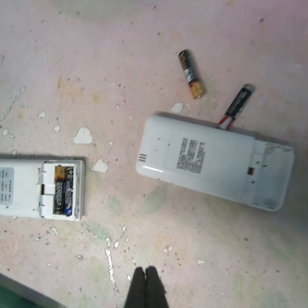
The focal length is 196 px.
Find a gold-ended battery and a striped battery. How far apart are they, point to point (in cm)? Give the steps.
Gold-ended battery: pixel (191, 74), depth ≈ 18.1 cm
Striped battery: pixel (238, 103), depth ≈ 17.4 cm
Difference in the image plane ≈ 4.8 cm
Depth difference = 18.1 − 17.4 = 0.7 cm
Straight-line distance = √(difference in the image plane² + depth difference²) = √(4.8² + 0.7²) = 4.9 cm
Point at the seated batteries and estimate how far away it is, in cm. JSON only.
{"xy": [63, 190], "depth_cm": 19.4}
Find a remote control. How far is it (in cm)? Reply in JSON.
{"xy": [1, 184], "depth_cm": 20.2}
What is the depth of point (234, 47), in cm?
18.5
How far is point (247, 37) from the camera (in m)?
0.184
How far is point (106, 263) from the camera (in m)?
0.197
